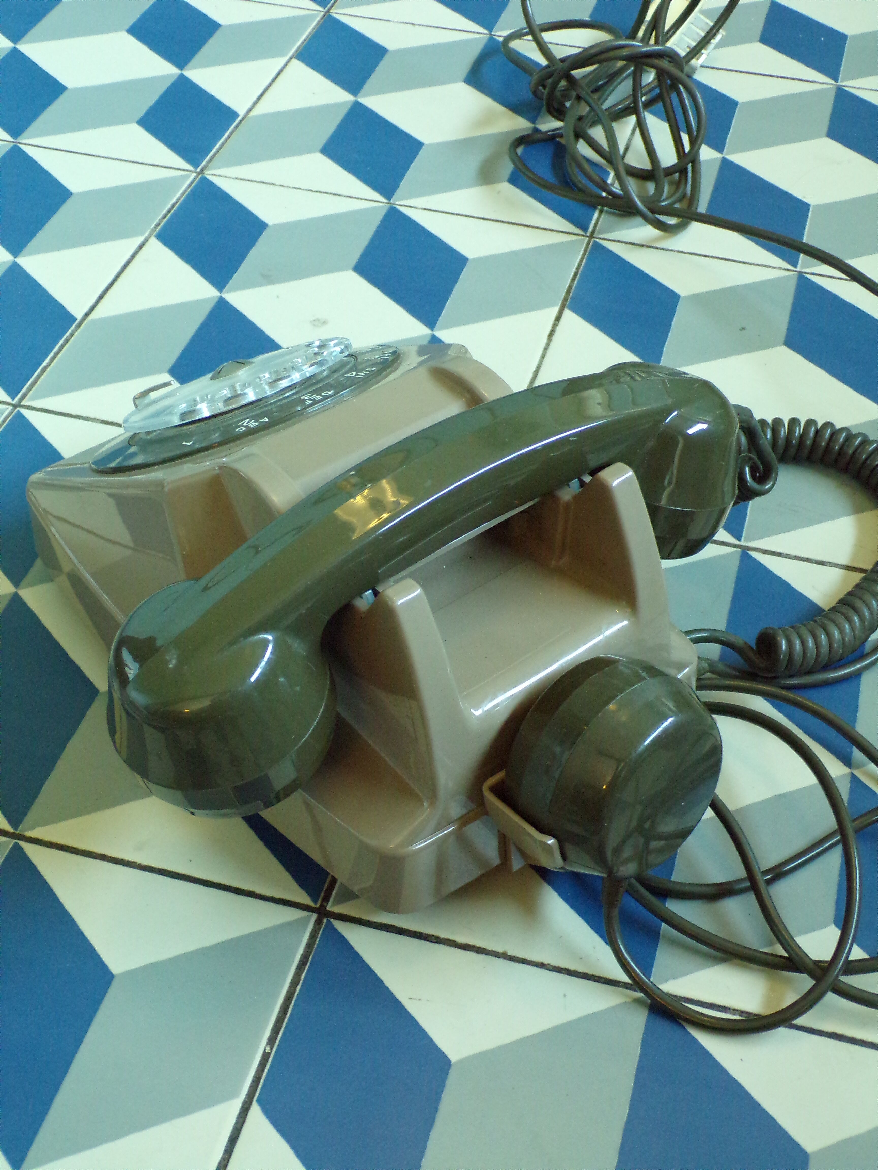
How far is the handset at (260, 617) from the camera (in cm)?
41.1
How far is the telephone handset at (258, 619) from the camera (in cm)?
41.1
